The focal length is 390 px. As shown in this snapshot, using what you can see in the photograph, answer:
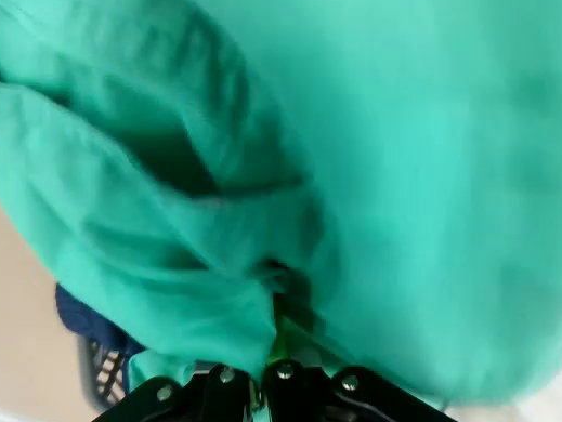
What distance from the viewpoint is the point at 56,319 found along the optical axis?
0.319 metres

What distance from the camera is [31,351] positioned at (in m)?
0.327

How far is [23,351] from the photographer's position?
0.326 meters

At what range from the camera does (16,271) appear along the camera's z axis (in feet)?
0.988
